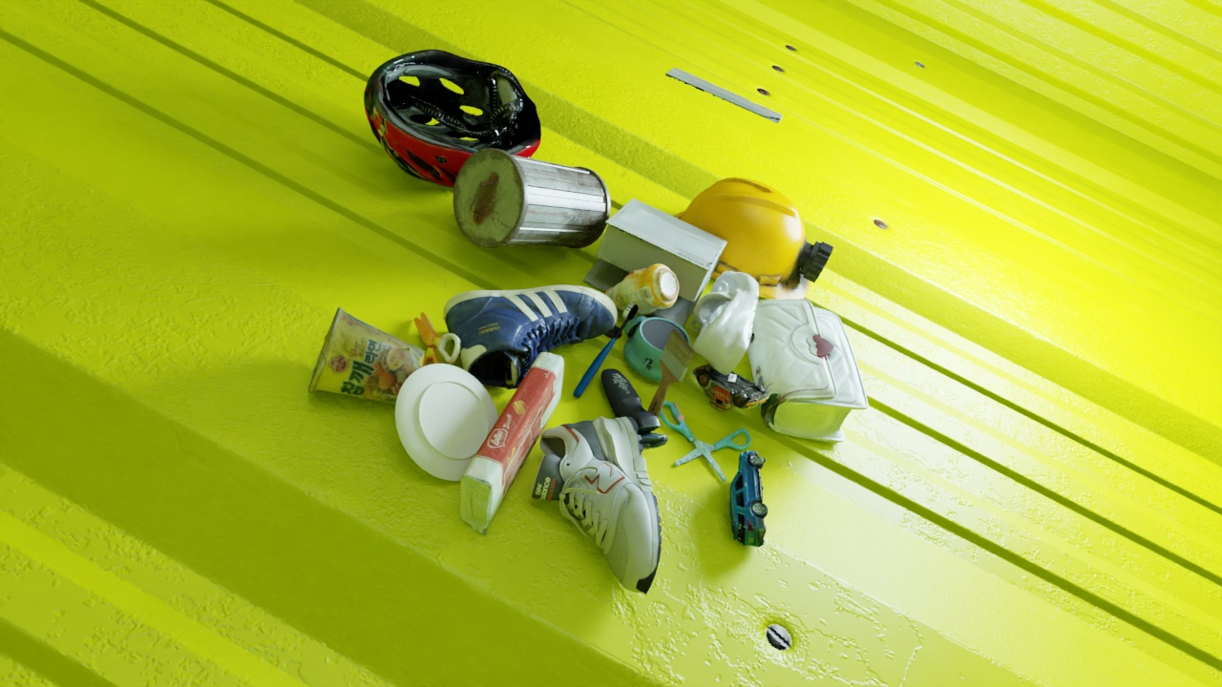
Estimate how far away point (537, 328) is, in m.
1.05
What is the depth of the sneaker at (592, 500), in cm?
95.9
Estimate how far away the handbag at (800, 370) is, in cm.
122.6
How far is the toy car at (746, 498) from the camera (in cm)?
104.6
